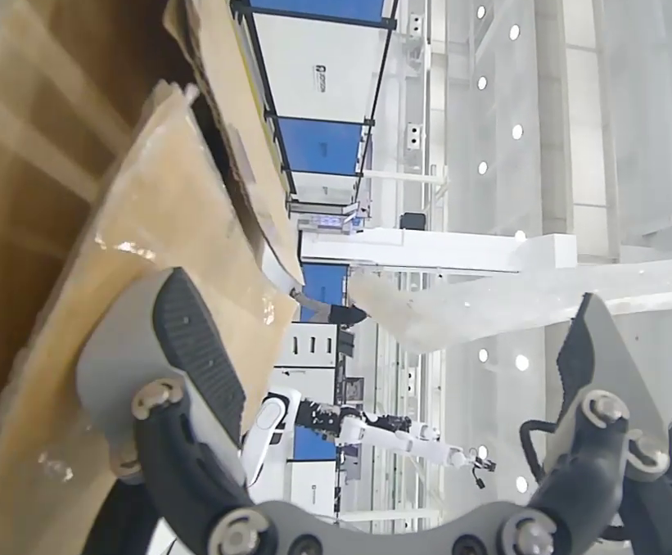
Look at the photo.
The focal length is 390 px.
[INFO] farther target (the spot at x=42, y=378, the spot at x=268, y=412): The spot at x=268, y=412.
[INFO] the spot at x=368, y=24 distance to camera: 2.7 metres.
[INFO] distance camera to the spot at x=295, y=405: 2.3 metres.
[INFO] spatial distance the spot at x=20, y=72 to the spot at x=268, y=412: 2.3 metres.
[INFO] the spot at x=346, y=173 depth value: 4.9 metres.
